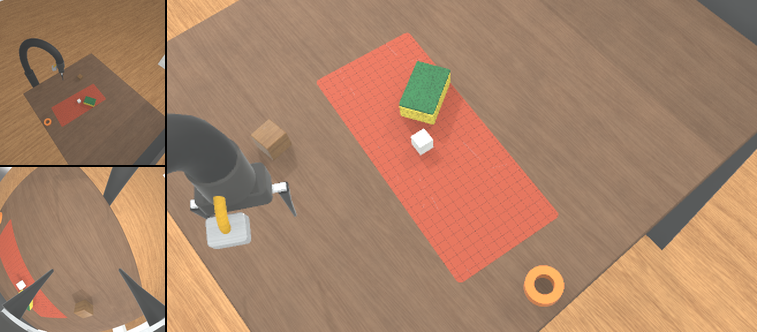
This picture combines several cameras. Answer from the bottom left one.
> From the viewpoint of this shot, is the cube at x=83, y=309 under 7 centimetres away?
no
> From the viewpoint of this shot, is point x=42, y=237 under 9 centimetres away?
no
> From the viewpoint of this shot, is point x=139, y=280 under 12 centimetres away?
no
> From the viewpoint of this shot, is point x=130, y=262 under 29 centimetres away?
yes
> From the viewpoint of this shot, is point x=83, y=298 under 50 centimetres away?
yes
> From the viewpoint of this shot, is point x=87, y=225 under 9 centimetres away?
no
